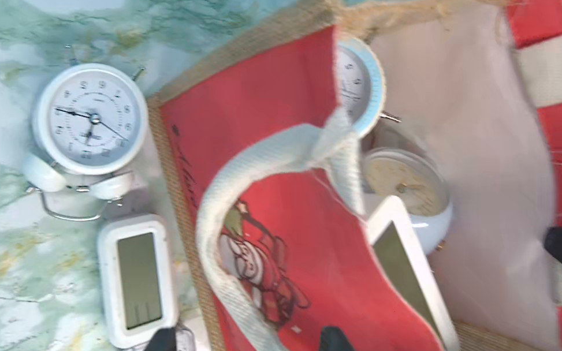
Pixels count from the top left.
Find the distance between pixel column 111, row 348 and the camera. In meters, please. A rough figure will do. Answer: about 0.32 m
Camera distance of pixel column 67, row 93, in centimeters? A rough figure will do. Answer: about 26 cm
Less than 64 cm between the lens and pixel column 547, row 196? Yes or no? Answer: yes
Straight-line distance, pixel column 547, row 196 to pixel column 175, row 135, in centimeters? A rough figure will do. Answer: about 27 cm
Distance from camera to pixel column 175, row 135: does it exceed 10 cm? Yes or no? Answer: yes
